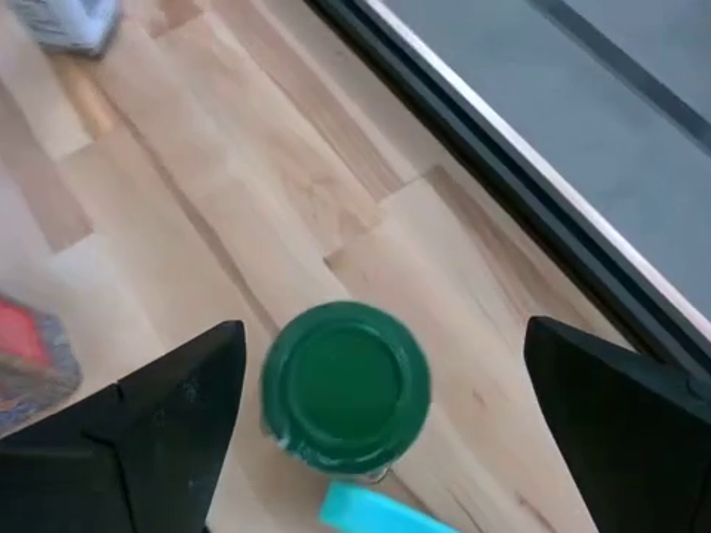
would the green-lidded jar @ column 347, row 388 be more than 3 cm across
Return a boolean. true
